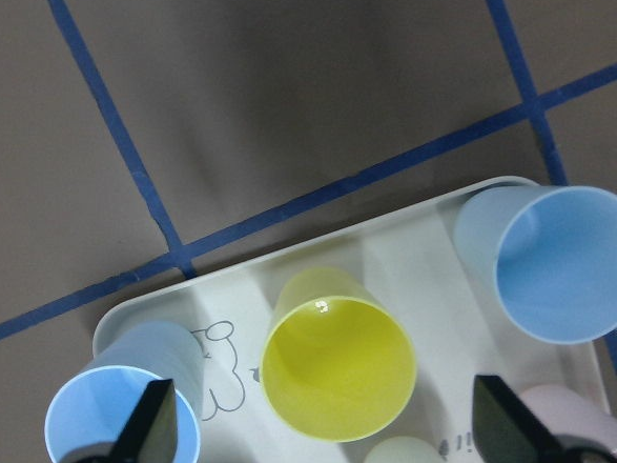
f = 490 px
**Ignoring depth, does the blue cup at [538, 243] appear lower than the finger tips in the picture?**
no

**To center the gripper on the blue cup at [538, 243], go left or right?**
right

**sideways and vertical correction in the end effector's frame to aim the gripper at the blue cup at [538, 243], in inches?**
5.5 in to the right; 1.0 in up

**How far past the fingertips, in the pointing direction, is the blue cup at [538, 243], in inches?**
5.4 in

